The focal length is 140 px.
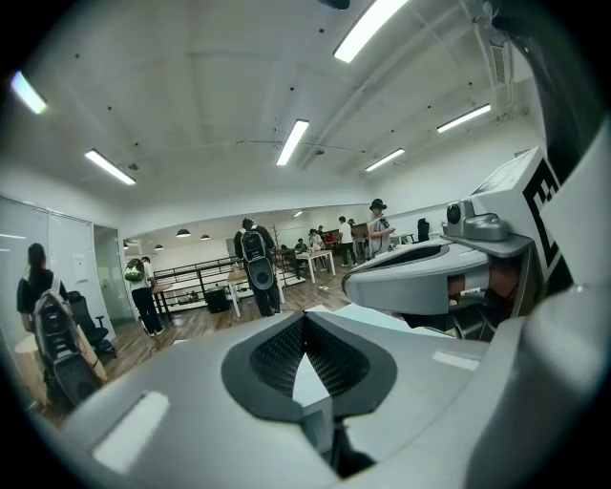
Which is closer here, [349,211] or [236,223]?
[236,223]

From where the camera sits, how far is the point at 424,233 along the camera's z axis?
143.43 inches

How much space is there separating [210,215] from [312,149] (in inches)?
113.45

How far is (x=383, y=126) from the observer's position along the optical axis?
2.495 metres

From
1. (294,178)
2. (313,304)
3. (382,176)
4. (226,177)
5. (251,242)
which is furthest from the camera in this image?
(382,176)

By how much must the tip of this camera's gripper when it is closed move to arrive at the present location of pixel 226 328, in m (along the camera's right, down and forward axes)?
(-1.285, 1.377, 1.888)

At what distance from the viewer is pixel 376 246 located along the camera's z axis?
218.5 cm

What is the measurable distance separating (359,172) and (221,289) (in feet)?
18.477

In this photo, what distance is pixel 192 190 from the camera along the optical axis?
2.771 meters

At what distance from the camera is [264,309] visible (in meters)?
2.025

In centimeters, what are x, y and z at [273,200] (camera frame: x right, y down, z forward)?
(-80.0, -107.9, 362.4)

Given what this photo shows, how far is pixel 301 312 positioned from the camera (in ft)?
0.330

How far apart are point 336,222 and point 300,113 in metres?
3.758

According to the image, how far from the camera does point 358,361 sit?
0.169 feet

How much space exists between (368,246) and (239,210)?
2951mm

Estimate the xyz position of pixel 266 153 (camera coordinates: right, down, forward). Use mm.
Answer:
(-932, -2202, 3206)

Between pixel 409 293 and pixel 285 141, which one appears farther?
pixel 285 141

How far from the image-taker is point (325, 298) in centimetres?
266.3

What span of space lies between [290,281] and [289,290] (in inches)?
20.36

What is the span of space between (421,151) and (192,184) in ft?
20.549

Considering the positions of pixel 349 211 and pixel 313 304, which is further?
pixel 349 211

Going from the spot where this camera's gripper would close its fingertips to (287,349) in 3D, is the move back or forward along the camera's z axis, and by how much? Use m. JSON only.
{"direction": "back", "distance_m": 0.032}

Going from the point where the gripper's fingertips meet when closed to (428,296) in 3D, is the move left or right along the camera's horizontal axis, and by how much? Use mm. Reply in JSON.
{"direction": "right", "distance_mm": 61}

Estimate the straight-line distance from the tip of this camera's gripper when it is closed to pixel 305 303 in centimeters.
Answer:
276.8

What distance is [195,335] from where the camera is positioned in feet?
5.715

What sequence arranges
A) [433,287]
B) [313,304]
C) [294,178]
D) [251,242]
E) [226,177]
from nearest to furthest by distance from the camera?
1. [433,287]
2. [251,242]
3. [313,304]
4. [226,177]
5. [294,178]

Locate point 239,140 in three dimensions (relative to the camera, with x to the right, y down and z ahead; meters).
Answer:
(-1.234, -1.911, 2.269)
